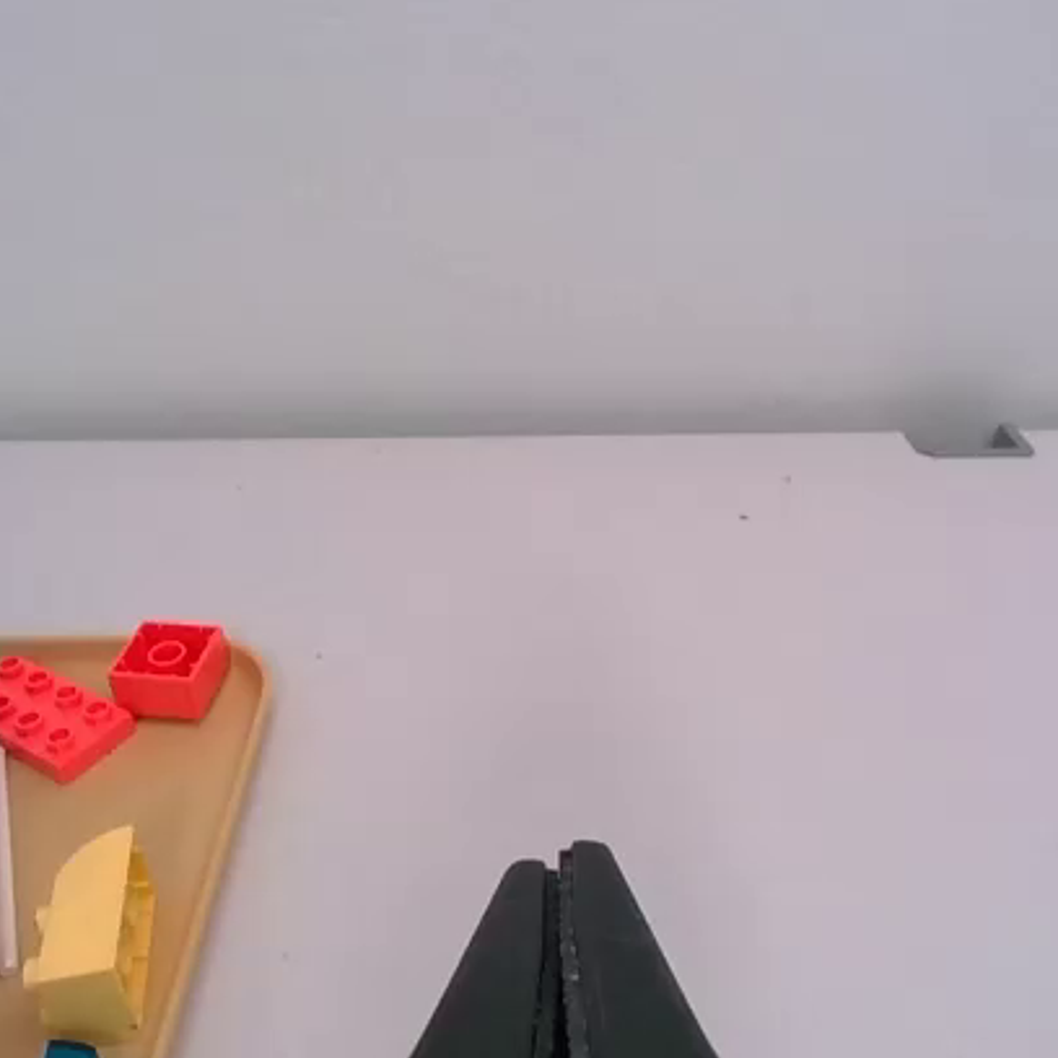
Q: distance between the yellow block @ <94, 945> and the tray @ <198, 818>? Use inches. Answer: Best guess: 2.9 in.
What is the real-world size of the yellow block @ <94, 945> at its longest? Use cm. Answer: It's about 5.2 cm long.
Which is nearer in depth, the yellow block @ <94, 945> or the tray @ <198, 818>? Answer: Closer: the yellow block
